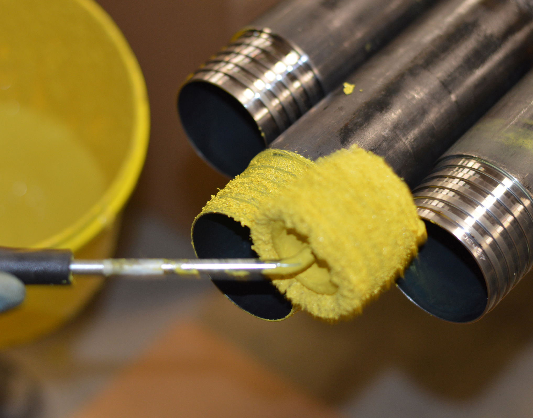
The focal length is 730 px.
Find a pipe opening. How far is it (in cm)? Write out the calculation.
Location: (237, 246)
Edges: (203, 215), (275, 320)
Size in pixels = √((275 - 203)² + (320 - 215)²) = 127 px
Physical size ≈ 6.2 cm
Distance from the camera = focal length × physical size / size in pixels = 730 × 6.2 / 127 = 35.6 cm
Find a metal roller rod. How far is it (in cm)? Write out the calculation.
Location: (174, 266)
Edges: (70, 268), (300, 264)
Size in pixels = √((300 - 70)² + (268 - 264)²) = 230 px
Physical size ≈ 9.8 cm
Distance from the camera = focal length × physical size / size in pixels = 730 × 9.8 / 230 = 31.1 cm
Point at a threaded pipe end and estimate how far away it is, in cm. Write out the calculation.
Location: (250, 88)
Edges: (192, 142), (301, 51)
Size in pixels = √((301 - 192)² + (142 - 51)²) = 142 px
Physical size ≈ 7.1 cm
Distance from the camera = focal length × physical size / size in pixels = 730 × 7.1 / 142 = 36.5 cm
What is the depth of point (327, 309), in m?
0.319
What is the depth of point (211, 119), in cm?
41.0
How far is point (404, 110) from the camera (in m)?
0.344
